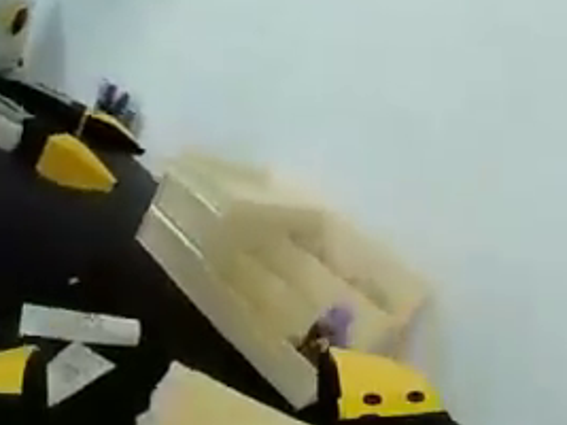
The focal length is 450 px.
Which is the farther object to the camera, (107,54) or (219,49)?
(107,54)

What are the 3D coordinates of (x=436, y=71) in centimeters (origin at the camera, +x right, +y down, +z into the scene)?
(23.6, -19.9, 62.3)

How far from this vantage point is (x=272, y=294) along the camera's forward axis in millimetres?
566

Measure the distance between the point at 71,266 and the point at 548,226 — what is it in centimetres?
60.5

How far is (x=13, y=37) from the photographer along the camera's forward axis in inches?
9.97

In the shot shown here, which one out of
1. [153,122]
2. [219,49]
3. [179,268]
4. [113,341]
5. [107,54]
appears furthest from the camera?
[107,54]

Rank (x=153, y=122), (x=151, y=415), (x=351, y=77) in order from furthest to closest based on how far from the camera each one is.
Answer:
(x=153, y=122)
(x=351, y=77)
(x=151, y=415)

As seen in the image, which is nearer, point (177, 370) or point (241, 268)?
point (177, 370)

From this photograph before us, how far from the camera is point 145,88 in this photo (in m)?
0.960

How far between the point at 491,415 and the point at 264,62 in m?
0.699

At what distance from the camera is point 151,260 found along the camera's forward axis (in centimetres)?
59.6

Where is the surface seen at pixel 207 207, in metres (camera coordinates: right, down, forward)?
(-0.094, -0.006, 0.551)

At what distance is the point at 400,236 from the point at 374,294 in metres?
0.103

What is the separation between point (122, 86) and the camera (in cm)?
101.1

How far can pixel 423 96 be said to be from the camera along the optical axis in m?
0.634

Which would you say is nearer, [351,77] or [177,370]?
[177,370]

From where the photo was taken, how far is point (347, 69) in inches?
27.60

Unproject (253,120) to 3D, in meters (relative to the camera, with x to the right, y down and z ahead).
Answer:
(-0.052, -0.165, 0.795)

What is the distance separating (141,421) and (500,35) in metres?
0.646

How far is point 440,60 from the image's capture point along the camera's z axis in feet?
2.029

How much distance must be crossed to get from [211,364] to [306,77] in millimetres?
495

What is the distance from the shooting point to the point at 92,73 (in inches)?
42.72

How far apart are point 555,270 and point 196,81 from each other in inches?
29.05
